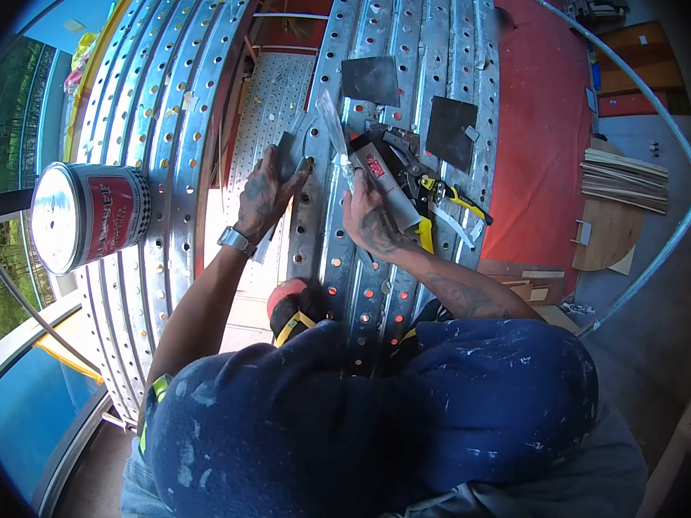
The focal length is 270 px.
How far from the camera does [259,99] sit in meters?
1.572

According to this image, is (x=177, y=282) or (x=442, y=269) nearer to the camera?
(x=442, y=269)

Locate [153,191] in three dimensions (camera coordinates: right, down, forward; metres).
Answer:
(-0.369, -0.128, 0.399)

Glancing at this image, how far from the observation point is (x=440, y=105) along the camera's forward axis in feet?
1.372

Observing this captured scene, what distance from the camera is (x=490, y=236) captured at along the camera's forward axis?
11.277 feet

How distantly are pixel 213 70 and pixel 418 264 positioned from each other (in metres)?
0.504

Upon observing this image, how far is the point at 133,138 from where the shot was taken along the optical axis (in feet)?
1.196

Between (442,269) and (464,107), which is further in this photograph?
(464,107)

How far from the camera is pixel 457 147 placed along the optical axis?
1.447 ft

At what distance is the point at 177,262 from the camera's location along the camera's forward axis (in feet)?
1.425

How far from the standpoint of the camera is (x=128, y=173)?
0.345m

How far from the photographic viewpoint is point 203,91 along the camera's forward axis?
0.367 metres

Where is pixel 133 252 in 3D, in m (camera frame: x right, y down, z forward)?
(-0.434, -0.013, 0.415)

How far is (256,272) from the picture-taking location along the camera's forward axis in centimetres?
185.0

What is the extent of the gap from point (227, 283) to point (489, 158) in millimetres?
523

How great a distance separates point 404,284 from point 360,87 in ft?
1.233

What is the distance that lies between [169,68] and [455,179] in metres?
0.632

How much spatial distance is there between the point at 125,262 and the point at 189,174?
24.4 centimetres

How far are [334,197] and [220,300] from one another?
0.252 meters

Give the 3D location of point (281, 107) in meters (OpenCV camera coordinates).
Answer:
(-0.457, -1.058, 1.609)

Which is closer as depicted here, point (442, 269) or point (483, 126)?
point (442, 269)
